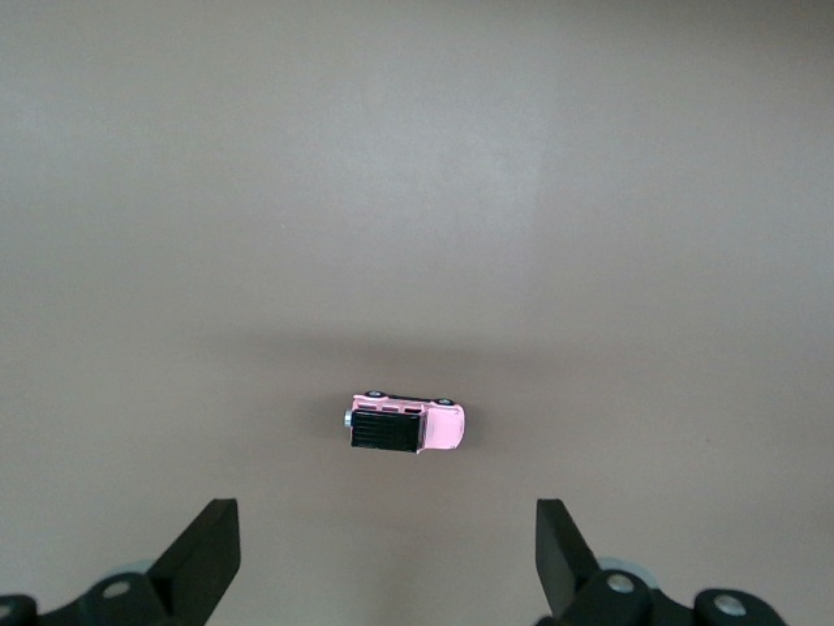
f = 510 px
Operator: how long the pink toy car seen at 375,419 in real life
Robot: 5.1 in
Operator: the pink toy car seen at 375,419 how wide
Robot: 2.4 in
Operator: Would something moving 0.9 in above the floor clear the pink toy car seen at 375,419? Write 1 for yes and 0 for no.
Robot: 0
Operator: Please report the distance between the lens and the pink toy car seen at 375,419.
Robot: 21.1 in
